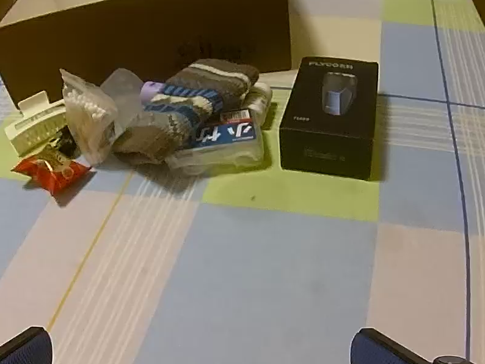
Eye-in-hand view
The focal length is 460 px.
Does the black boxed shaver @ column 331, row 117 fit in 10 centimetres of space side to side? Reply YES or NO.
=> YES.
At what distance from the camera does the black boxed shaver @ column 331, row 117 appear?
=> 36.5 centimetres.
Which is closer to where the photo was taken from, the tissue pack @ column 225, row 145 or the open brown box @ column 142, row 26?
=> The tissue pack.
